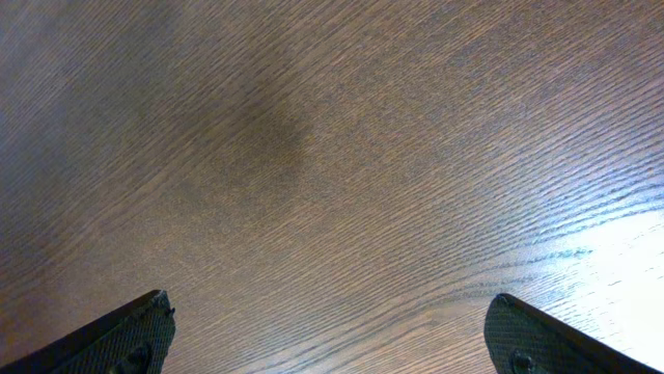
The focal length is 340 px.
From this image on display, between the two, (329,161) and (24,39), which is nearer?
(329,161)

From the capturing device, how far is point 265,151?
21.8cm

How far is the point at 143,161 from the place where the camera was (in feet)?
0.786

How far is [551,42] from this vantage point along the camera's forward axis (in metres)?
0.176

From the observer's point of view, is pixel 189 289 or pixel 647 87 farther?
pixel 189 289

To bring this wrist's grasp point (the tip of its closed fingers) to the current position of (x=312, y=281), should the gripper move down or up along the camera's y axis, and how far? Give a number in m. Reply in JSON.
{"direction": "down", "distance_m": 0.028}

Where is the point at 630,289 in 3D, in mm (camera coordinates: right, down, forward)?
(166, 57, 184)

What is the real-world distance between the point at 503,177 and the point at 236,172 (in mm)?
165

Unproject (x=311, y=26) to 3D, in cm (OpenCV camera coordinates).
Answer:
(-1.0, -9.5, 20.1)

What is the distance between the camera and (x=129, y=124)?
0.238 m

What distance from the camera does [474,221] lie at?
19.7cm

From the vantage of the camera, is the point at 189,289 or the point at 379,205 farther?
the point at 189,289

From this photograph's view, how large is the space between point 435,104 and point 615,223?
117 millimetres

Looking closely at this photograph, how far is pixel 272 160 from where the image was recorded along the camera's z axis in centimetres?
21.8

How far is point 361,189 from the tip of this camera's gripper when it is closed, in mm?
120

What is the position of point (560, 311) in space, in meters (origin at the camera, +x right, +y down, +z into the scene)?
(0.135, 0.073, 0.194)

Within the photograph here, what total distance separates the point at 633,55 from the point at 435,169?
111mm

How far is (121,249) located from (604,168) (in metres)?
0.320

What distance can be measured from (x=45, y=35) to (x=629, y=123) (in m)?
0.377

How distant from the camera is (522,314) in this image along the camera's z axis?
7.9 cm

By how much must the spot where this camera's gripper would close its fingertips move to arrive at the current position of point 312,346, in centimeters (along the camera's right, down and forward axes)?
(-1.1, 7.6, 13.7)

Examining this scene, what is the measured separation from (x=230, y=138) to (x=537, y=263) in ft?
0.664

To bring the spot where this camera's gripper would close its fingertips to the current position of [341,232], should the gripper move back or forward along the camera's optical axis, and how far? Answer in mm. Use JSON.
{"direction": "forward", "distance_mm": 120}

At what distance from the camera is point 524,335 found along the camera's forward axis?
0.078m

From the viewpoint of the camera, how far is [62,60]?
9.56 inches
